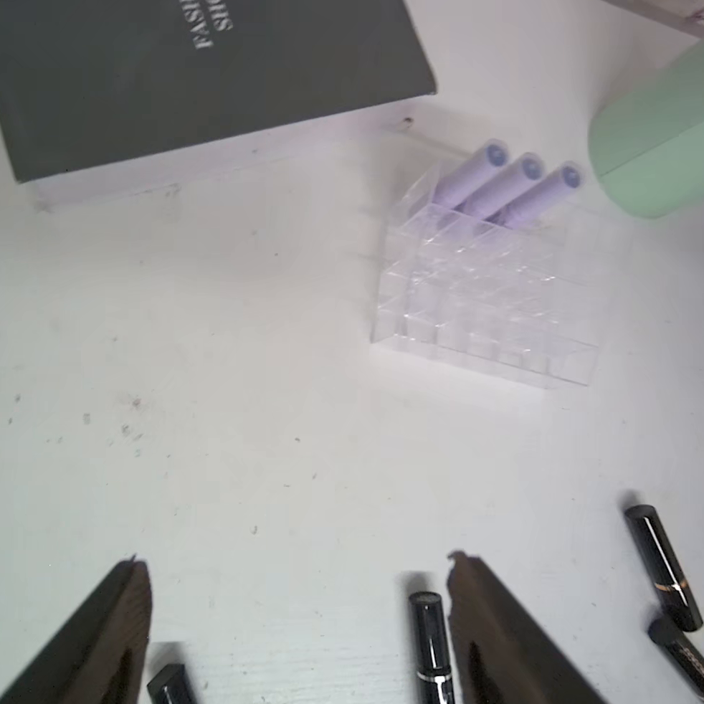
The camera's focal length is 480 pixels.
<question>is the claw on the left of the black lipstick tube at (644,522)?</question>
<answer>Yes.</answer>
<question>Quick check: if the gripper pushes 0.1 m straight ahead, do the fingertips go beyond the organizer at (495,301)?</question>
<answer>No.</answer>
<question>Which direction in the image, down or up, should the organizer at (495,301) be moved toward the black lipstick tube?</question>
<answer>Down.</answer>
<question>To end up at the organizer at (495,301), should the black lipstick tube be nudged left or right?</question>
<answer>Left.</answer>
